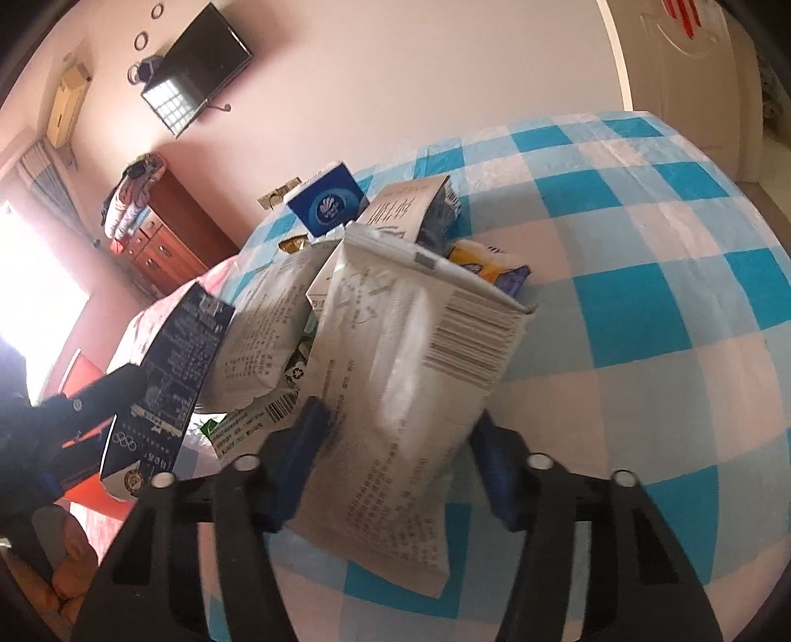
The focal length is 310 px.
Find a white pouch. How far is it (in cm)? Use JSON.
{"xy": [416, 340], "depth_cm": 10.0}
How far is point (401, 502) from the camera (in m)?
0.10
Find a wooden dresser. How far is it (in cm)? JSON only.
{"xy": [177, 244], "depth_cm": 156.5}
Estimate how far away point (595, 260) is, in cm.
15.6
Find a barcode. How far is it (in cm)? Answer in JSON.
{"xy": [470, 341], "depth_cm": 9.1}
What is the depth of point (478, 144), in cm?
29.9
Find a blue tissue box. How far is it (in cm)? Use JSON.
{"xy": [330, 199], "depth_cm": 22.1}
